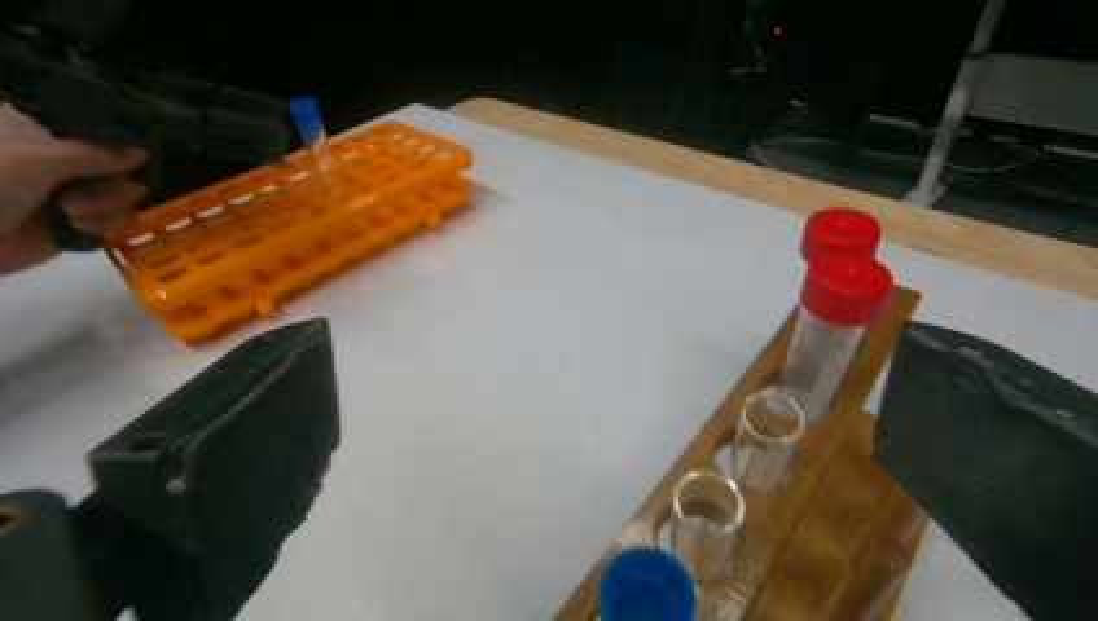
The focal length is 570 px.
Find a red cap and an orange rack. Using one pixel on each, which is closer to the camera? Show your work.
Red cap: at (848, 280), depth ≈ 14.4 cm
Orange rack: at (239, 244), depth ≈ 35.9 cm
Depths: 14.4 < 35.9
Closer to the camera: red cap
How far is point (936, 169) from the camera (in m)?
1.47
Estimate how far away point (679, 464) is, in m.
0.16
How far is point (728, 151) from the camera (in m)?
1.81
